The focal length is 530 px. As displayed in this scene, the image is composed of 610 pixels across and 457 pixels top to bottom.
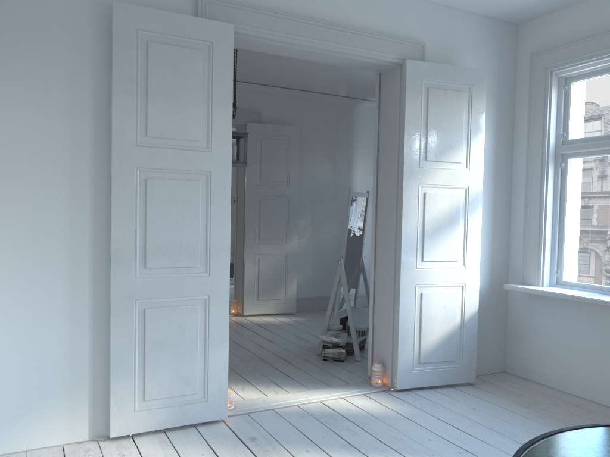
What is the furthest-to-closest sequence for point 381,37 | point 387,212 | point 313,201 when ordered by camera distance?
point 313,201
point 387,212
point 381,37

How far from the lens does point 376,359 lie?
3.99 metres

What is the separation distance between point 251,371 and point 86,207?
1.98 metres

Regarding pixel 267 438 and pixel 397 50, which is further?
pixel 397 50

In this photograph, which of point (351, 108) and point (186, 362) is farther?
point (351, 108)

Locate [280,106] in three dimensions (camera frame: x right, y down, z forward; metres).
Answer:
(-0.31, -1.65, 6.60)

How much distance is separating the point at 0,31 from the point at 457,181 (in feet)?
9.67

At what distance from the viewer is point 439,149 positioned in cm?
378

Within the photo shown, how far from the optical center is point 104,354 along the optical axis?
289cm

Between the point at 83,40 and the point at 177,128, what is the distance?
64 centimetres

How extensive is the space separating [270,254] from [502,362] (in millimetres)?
3094

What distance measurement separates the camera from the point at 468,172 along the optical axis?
3.87 m

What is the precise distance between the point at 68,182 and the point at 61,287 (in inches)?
21.7

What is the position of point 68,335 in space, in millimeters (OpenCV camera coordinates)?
(-1253, 519, 2802)

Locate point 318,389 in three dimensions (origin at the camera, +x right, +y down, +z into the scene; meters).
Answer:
(0.10, 1.08, 3.77)

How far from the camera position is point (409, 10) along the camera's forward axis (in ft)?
12.2

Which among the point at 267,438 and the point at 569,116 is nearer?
the point at 267,438

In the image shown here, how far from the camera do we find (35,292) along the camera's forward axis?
2.72 m

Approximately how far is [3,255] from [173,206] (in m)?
0.87

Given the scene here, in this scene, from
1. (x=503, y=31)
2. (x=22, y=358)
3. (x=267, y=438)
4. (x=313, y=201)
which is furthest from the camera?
(x=313, y=201)

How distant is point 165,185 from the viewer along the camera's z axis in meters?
2.92

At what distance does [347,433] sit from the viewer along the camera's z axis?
9.96 ft

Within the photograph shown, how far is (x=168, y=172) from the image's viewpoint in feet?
9.64
